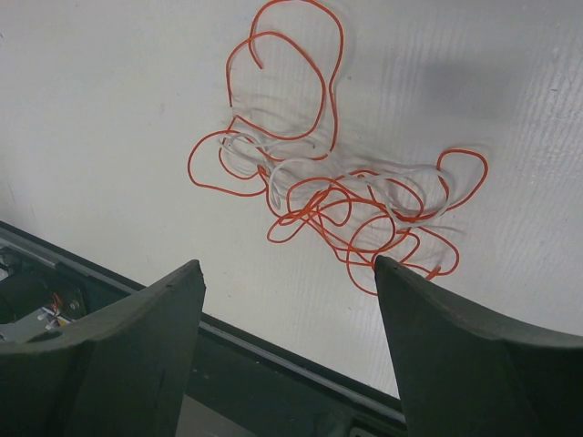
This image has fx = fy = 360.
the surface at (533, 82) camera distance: 19.3 centimetres.
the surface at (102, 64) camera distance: 32.8 centimetres.
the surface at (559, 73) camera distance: 18.7 centimetres.
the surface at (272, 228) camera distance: 31.3 centimetres.
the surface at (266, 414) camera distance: 42.7 centimetres.
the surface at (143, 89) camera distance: 31.8 centimetres.
